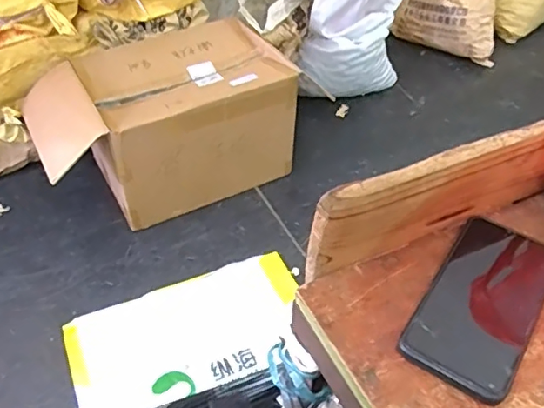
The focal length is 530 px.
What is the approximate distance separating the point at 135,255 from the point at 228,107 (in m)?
0.49

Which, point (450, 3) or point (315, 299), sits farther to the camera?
point (450, 3)

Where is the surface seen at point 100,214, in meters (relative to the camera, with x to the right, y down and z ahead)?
(-0.562, 0.035, 1.679)

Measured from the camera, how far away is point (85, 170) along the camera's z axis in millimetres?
1708

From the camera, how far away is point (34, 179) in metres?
1.72

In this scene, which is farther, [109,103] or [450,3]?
[450,3]

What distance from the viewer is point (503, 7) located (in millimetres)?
2309

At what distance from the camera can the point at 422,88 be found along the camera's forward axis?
7.130 ft

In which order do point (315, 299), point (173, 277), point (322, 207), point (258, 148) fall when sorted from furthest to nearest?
point (258, 148), point (173, 277), point (315, 299), point (322, 207)

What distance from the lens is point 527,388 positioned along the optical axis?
14.85 inches

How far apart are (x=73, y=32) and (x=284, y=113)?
2.129 feet

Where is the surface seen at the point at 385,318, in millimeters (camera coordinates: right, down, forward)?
(87, 90, 414)

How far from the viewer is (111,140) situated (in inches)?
51.54

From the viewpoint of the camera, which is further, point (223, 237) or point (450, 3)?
point (450, 3)

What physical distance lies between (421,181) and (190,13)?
1442 mm

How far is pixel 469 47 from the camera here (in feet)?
7.25

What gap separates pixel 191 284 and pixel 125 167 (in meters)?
0.36

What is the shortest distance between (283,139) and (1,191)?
949 millimetres

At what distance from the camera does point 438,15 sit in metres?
2.23

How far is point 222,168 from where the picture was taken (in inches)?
60.63

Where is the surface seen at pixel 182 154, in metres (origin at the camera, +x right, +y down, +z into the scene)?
(-0.246, -0.133, 1.416)

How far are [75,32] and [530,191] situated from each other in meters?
1.37

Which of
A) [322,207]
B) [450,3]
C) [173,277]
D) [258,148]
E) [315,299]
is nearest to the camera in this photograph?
[322,207]
